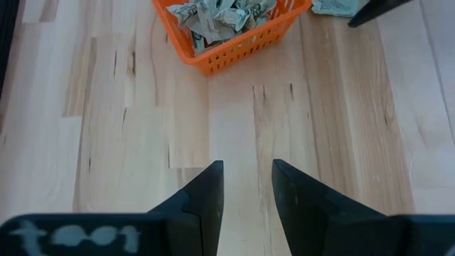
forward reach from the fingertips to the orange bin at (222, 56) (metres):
0.11
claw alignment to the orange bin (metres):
left by 0.02, up by 0.05
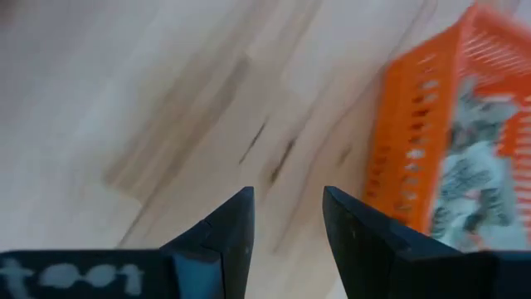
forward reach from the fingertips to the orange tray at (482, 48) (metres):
0.06
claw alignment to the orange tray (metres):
right by 0.11, up by 0.06
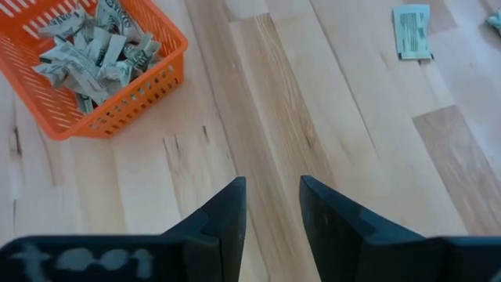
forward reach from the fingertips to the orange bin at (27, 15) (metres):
0.15
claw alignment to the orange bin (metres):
left by 0.21, up by 0.09
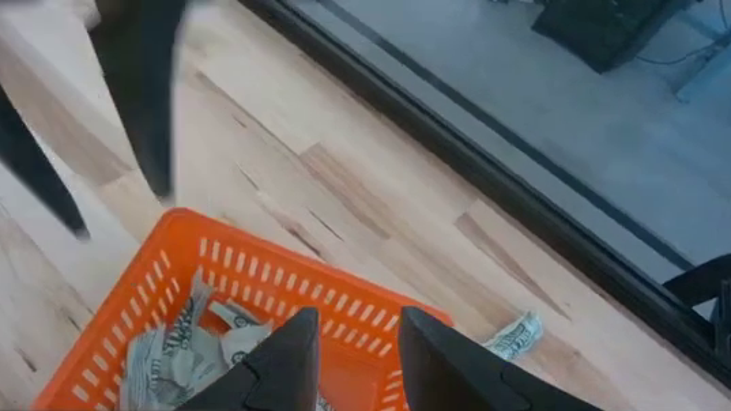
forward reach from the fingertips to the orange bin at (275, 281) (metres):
0.11
